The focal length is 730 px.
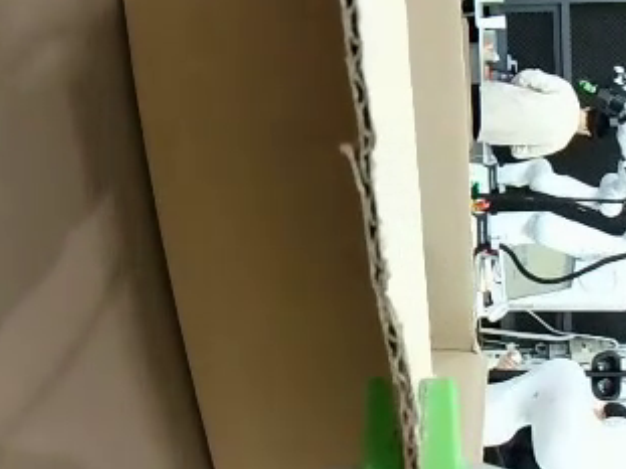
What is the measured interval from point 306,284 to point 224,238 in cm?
3.5

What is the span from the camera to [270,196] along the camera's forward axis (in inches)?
9.08

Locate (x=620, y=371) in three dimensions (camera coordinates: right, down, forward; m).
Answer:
(1.001, 0.456, 2.219)

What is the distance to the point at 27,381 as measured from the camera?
0.20 m

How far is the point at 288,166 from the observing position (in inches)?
8.87

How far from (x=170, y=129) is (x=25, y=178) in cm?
5.9

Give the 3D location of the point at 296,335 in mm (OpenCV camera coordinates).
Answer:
(-6, 33, 236)

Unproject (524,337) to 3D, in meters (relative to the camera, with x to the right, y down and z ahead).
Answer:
(1.569, 0.775, 5.269)

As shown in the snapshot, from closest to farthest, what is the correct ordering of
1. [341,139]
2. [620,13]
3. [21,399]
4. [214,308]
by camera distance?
[21,399]
[341,139]
[214,308]
[620,13]

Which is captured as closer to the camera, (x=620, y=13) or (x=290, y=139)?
(x=290, y=139)

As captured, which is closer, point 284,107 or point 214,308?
point 284,107

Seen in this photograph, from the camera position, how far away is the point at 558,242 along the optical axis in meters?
2.31

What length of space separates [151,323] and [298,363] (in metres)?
0.06

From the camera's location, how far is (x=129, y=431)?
245 millimetres

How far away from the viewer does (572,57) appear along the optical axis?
475.0 cm

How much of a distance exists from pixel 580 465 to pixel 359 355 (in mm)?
1089

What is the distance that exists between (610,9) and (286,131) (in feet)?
16.46

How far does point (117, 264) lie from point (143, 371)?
1.61 inches

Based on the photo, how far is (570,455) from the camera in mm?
1145

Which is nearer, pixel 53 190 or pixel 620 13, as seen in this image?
pixel 53 190

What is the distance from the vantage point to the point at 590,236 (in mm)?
2282

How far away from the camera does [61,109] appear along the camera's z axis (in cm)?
21.2

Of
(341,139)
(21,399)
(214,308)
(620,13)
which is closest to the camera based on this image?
(21,399)
